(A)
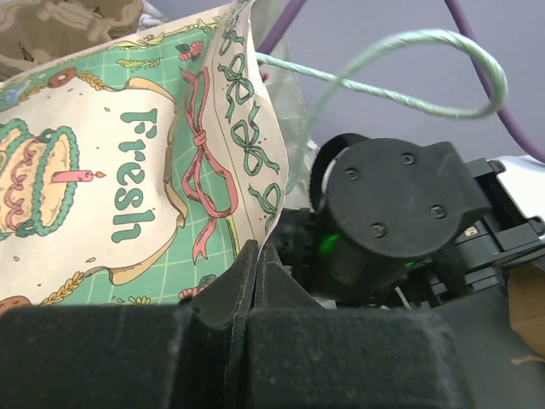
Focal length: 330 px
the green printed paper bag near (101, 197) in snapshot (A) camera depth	188 millimetres
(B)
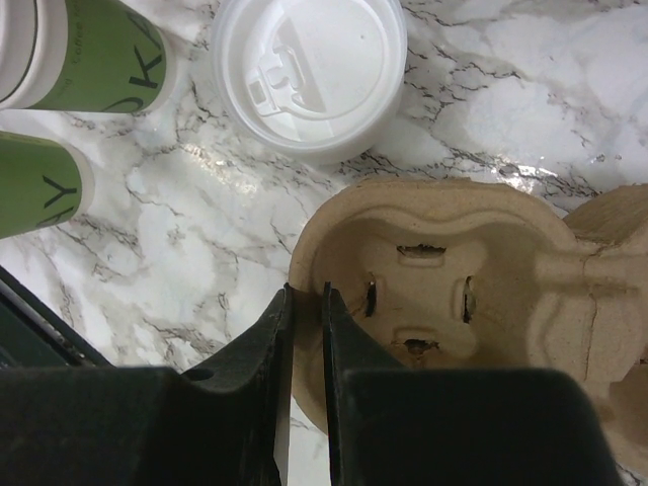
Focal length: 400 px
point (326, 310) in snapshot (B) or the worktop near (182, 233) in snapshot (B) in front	point (326, 310) in snapshot (B)
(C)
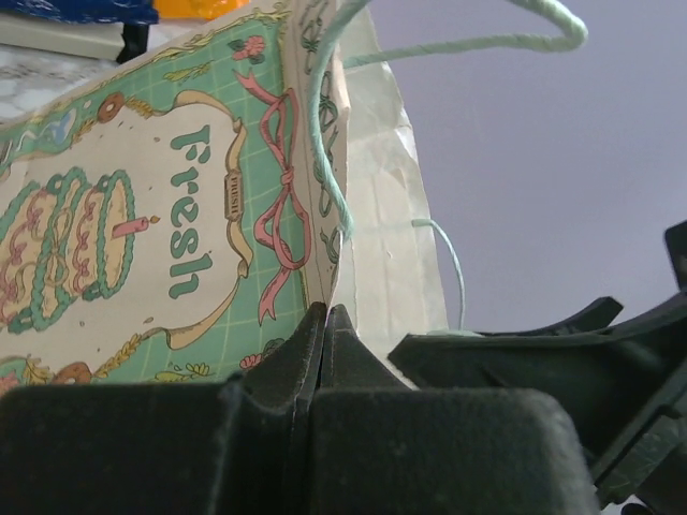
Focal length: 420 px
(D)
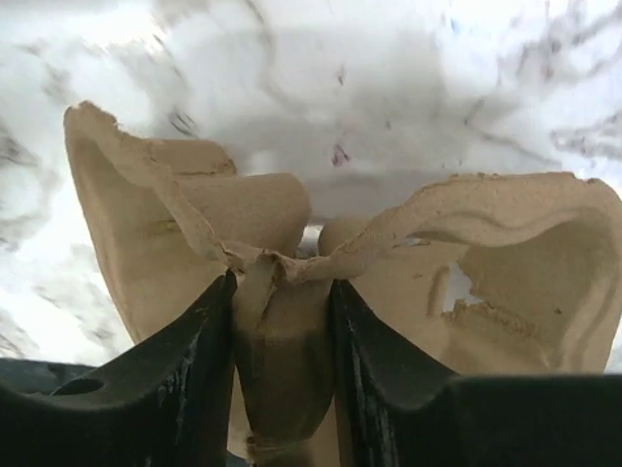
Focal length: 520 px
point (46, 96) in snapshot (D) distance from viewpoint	227 millimetres
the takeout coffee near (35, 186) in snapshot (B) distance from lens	266 millimetres
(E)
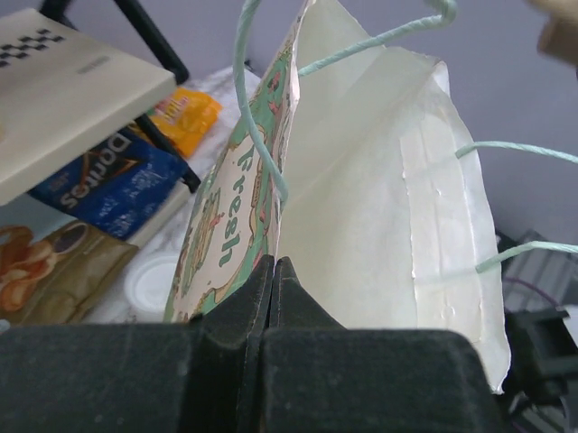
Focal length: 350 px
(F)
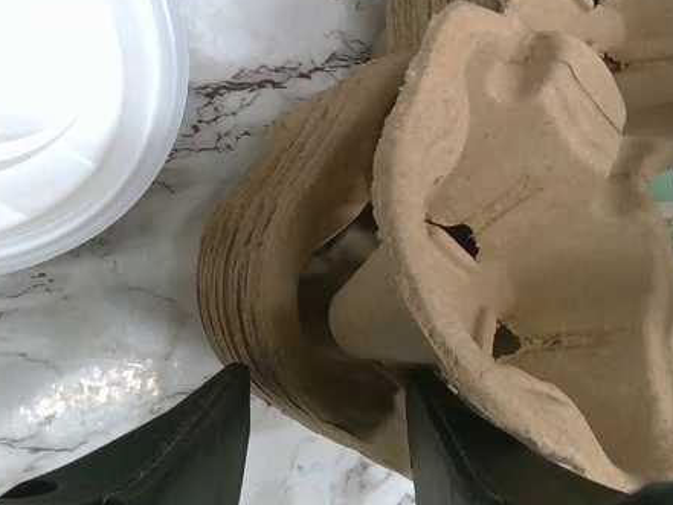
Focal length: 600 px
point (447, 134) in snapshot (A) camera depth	549 millimetres
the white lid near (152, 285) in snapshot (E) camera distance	443 millimetres
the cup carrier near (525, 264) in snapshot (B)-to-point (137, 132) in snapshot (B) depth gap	149 millimetres
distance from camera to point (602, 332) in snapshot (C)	155 millimetres
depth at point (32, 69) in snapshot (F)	125 millimetres
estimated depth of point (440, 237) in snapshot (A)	132 millimetres
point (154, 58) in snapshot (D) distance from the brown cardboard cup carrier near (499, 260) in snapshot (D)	157 millimetres
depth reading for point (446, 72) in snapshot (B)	227 millimetres
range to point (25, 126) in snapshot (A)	200 millimetres
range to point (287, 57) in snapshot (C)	186 millimetres
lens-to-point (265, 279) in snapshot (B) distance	287 millimetres
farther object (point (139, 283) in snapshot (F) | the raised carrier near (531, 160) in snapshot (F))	point (139, 283) in snapshot (F)
